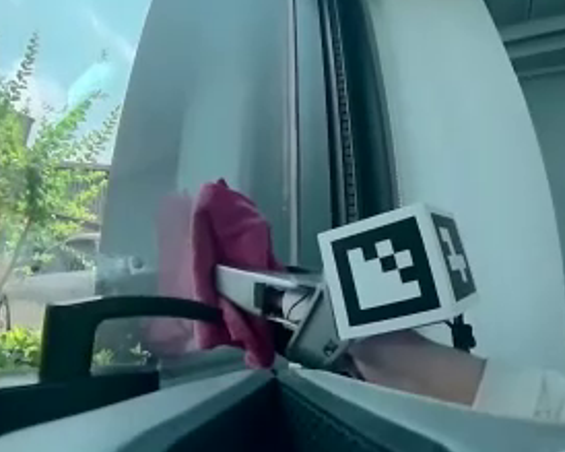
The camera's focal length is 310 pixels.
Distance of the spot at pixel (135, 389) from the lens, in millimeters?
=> ~161 millimeters
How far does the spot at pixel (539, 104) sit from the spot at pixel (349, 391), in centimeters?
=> ~240.6 centimeters
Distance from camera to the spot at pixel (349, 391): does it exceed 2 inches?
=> yes
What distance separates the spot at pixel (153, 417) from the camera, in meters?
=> ~0.070 meters
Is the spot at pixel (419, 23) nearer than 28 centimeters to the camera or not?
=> no
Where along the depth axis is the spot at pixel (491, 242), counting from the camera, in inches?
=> ~15.2 inches
